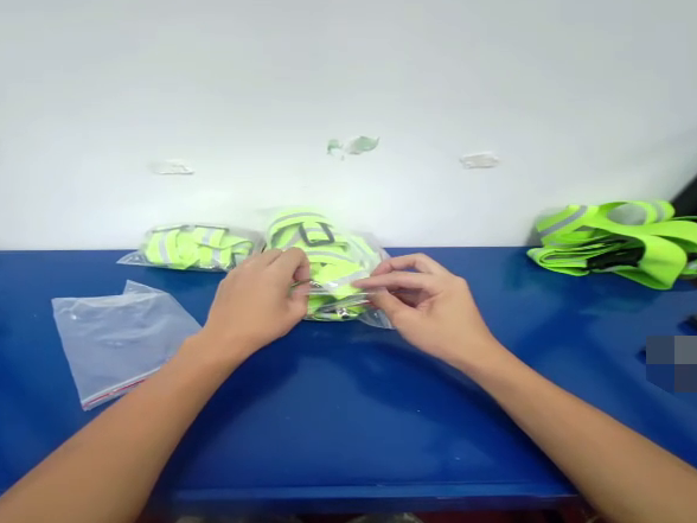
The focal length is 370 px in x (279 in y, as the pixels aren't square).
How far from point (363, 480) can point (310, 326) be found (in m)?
0.178

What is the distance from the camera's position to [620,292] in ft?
1.893

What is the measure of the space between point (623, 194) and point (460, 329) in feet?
1.469

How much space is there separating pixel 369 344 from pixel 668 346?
0.882 feet

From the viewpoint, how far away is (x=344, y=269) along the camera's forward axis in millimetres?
360

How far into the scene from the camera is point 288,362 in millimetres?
356

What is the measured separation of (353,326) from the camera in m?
0.385

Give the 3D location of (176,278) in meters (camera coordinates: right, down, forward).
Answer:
(-0.230, 0.030, 0.461)

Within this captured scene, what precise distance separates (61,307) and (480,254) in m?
0.598

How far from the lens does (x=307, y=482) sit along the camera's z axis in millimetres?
257

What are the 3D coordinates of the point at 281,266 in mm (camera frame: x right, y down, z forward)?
(-57, 7, 301)

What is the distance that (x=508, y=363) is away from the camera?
28.9 cm

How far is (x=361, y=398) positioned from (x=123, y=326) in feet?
0.850

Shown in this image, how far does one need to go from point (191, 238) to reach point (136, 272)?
4.98 inches

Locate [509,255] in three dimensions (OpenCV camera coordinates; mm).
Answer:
(231, -5, 629)

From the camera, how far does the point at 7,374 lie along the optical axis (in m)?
0.479

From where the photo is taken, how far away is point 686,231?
21.15 inches

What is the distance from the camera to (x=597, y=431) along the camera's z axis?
0.834 feet
